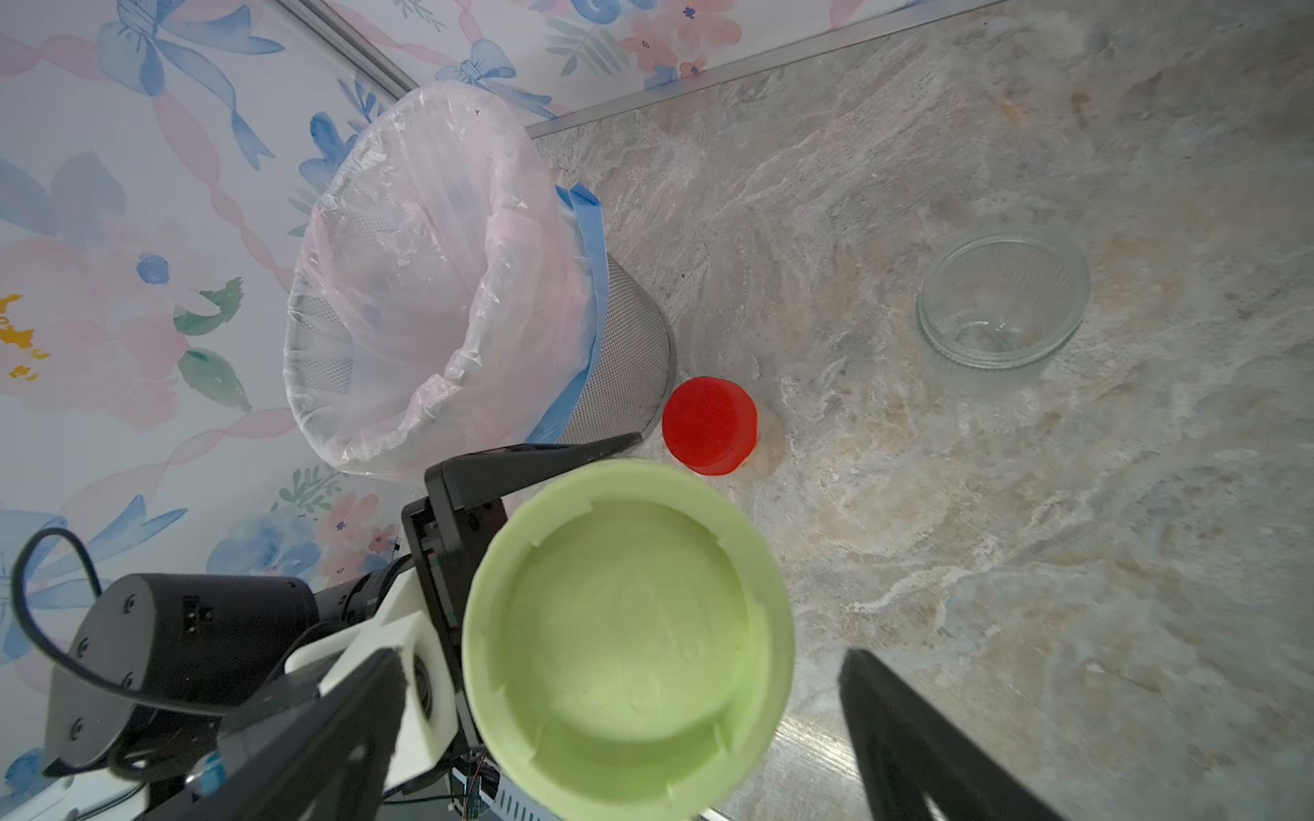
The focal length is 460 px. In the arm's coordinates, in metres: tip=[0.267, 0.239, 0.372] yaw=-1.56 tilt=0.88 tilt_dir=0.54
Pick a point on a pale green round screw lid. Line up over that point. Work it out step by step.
Pale green round screw lid: pixel (630, 639)
Going straight down, the gripper lands at: (666, 657)
Gap right in the picture ≈ -0.008 m
Gap up in the picture ≈ 0.003 m
Picture right, in the arm's axes = (cos(yaw), sin(yaw)) = (cos(-1.56), sin(-1.56)) = (0.011, -1.000)
Picture up, in the arm's axes = (-sin(yaw), cos(yaw)) = (1.000, 0.011)
Move = gap right * picture right + gap up * picture up = -0.008 * (0.011, -1.000) + 0.003 * (1.000, 0.011) = (0.003, 0.008) m
Target = tip + move = (0.267, 0.239) + (0.003, 0.008) = (0.270, 0.247) m
Length of the move = sqrt(0.003^2 + 0.008^2) = 0.009 m
Lined up before moving (within 0.02 m)? 0.009 < 0.02, so yes
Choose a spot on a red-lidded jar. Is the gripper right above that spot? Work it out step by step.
Red-lidded jar: pixel (709, 424)
Going straight down, the gripper lands at: (666, 657)
Gap right in the picture ≈ -0.070 m, after correcting for the viewing angle (in raw pixels, the point is right of the landing spot)
Gap up in the picture ≈ 0.105 m
Picture right, in the arm's axes = (cos(yaw), sin(yaw)) = (cos(-1.56), sin(-1.56)) = (0.011, -1.000)
Picture up, in the arm's axes = (-sin(yaw), cos(yaw)) = (1.000, 0.011)
Move = gap right * picture right + gap up * picture up = -0.070 * (0.011, -1.000) + 0.105 * (1.000, 0.011) = (0.104, 0.071) m
Target = tip + move = (0.267, 0.239) + (0.104, 0.071) = (0.371, 0.310) m
Length of the move = sqrt(0.104^2 + 0.071^2) = 0.126 m
Lined up (within 0.02 m)? 0.126 >= 0.02, so no
